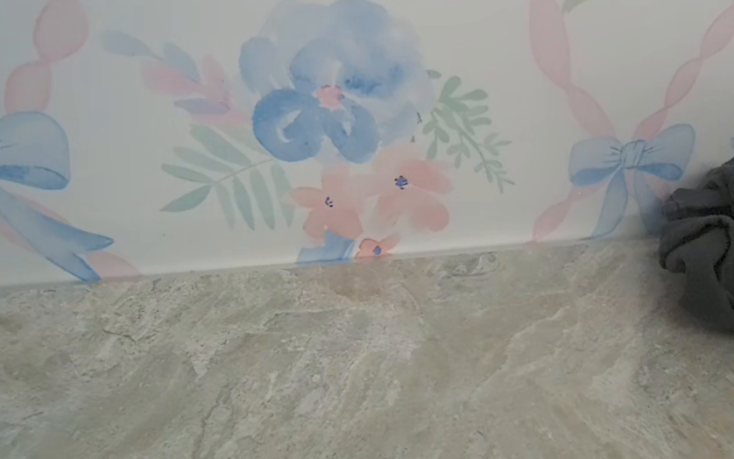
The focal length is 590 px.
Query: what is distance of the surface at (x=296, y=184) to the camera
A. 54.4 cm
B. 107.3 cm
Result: A. 54.4 cm
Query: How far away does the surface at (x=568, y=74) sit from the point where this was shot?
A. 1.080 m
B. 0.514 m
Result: B. 0.514 m
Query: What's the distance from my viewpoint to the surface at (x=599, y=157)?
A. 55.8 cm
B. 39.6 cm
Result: A. 55.8 cm
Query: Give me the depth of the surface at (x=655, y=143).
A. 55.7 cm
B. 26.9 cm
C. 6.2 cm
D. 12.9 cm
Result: A. 55.7 cm
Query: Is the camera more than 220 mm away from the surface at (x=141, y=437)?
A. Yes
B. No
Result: A. Yes
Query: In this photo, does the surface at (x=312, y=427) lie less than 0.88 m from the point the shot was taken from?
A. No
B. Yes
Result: B. Yes
